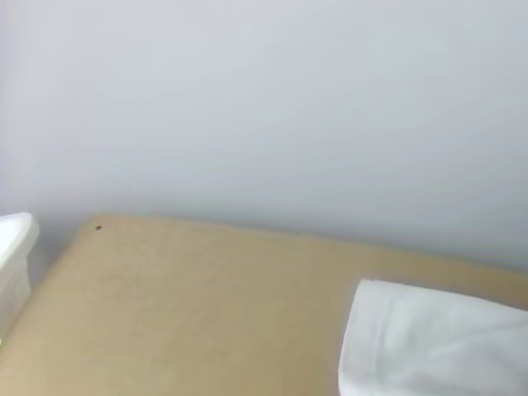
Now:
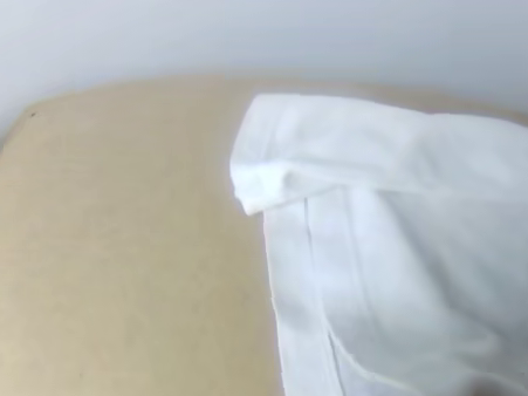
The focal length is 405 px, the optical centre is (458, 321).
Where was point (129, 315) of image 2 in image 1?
out of view
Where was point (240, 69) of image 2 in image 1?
[327, 220]
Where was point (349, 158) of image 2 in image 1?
[472, 384]
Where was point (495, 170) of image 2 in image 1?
out of view
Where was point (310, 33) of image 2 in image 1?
[404, 191]
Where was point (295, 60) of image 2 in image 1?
[386, 218]
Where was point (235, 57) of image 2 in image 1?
[323, 206]
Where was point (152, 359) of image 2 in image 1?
out of view
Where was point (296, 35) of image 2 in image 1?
[389, 192]
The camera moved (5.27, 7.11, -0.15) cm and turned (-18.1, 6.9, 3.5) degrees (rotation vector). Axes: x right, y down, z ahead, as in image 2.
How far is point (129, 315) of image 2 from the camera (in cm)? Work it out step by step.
Same point in image 1: out of view, so can't triangulate
Depth: about 16.6 cm
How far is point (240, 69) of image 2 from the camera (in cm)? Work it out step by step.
Same point in image 1: (327, 220)
Lens distortion: too large to triangulate
Depth: about 38.0 cm
